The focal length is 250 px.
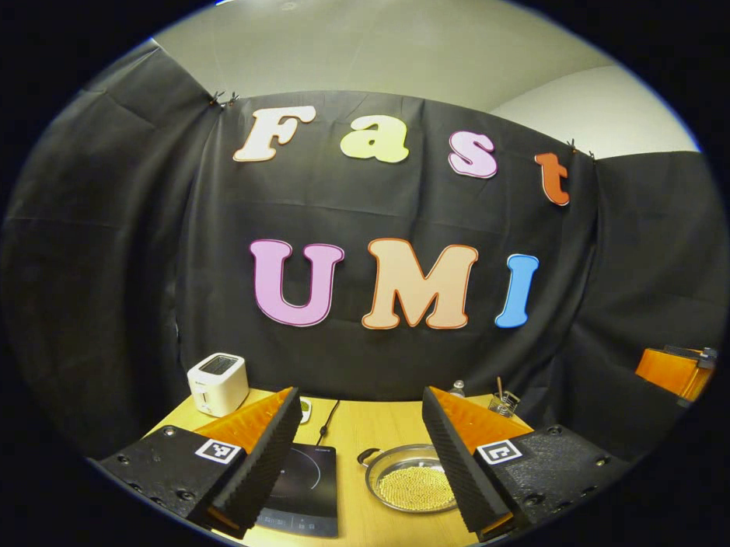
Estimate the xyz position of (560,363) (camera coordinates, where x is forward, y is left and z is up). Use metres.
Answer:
(0.775, -0.868, -0.443)

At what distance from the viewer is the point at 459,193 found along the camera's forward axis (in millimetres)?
749

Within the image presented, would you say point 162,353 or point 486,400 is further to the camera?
point 486,400

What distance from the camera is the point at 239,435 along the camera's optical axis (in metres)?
0.074

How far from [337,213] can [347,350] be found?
486mm

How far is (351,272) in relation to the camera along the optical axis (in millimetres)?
737

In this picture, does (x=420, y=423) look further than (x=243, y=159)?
No

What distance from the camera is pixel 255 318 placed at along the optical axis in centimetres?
74.2

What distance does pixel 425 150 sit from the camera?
2.451 ft

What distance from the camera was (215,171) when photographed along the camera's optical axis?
2.387 feet

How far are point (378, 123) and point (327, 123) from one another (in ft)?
0.599

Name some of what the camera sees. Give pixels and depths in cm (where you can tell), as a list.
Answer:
- power cord (325, 426)
- black induction cooktop (305, 485)
- pot (410, 481)
- white toaster (218, 382): 52.2 cm

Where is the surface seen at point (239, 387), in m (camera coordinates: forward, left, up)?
(0.632, 0.396, -0.403)

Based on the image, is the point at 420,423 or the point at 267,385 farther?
the point at 267,385

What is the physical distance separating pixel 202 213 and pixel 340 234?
20.60 inches

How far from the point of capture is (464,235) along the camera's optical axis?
74.5 cm

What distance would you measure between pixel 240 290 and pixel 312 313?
259 mm

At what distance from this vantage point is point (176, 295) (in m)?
0.715
